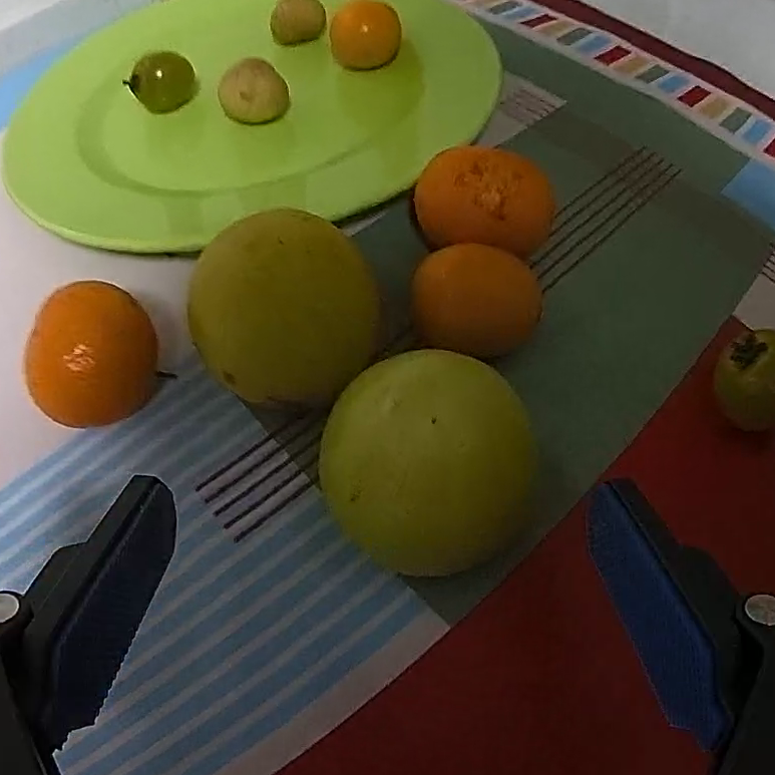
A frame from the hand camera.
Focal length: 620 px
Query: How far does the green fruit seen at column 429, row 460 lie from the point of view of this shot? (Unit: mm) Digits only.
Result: 113
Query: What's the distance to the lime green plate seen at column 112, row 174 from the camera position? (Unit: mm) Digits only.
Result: 225
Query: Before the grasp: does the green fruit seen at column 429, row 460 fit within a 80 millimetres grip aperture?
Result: yes
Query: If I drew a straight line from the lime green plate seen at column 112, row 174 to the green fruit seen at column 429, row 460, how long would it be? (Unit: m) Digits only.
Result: 0.182
